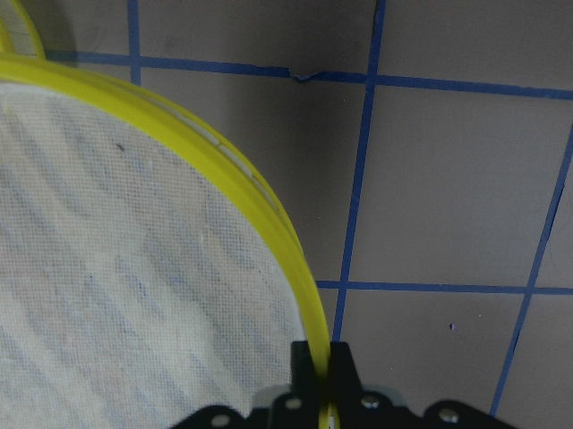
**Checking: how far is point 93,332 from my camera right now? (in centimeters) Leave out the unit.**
21.8

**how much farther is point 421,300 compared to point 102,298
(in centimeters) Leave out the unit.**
30.9

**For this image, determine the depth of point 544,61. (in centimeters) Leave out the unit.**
43.8

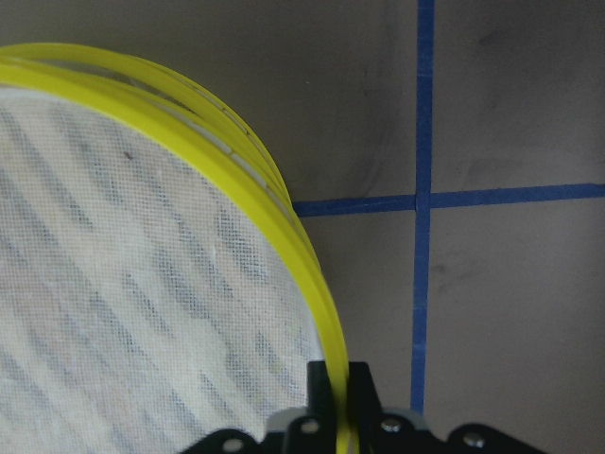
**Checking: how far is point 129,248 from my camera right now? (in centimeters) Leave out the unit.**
20.4

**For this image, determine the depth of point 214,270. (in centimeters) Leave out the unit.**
20.0

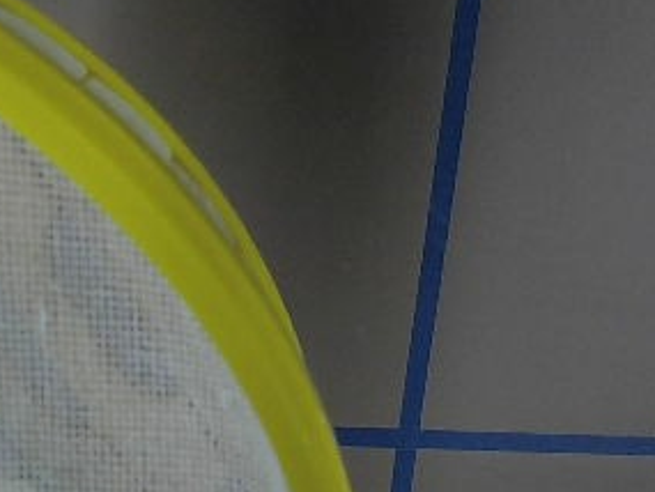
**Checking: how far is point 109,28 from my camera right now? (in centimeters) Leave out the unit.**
43.3

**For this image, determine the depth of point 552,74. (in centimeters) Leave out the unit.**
46.3

